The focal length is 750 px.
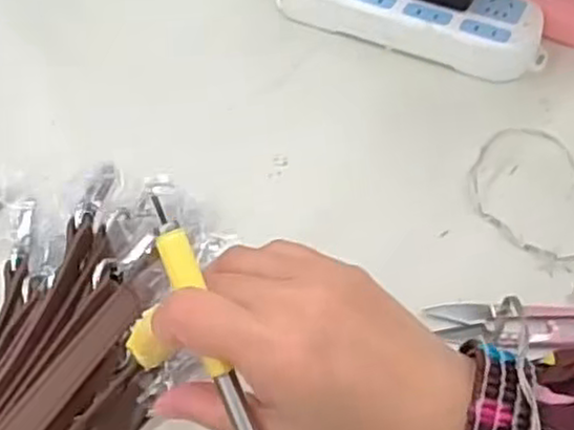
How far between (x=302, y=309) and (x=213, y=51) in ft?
1.040

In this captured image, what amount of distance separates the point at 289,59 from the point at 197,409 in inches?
11.50

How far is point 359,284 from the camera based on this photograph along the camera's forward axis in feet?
0.975

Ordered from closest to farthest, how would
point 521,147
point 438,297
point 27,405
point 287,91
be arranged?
point 27,405, point 438,297, point 521,147, point 287,91

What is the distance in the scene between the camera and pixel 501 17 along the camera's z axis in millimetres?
515

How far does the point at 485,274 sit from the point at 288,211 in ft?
0.383

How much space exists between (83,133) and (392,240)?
8.35 inches

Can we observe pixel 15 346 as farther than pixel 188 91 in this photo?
No

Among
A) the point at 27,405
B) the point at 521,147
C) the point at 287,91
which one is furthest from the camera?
the point at 287,91

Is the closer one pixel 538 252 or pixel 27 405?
pixel 27 405

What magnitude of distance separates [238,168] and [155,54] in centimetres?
13.6

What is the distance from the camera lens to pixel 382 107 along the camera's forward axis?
496mm

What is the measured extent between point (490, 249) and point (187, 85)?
23.9 centimetres

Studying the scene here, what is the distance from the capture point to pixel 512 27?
1.660 feet

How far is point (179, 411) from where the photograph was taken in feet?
1.014

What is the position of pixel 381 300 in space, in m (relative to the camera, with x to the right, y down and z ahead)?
(0.037, 0.033, 0.296)

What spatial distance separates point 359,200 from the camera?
444mm

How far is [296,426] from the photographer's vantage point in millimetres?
277

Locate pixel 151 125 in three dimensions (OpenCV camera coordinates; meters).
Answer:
(-0.088, -0.059, 0.495)

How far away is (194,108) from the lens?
19.95 inches

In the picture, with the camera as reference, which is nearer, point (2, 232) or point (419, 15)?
point (2, 232)

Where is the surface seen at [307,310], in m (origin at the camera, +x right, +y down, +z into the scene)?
(0.008, 0.034, 0.271)

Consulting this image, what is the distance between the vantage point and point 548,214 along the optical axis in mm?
422
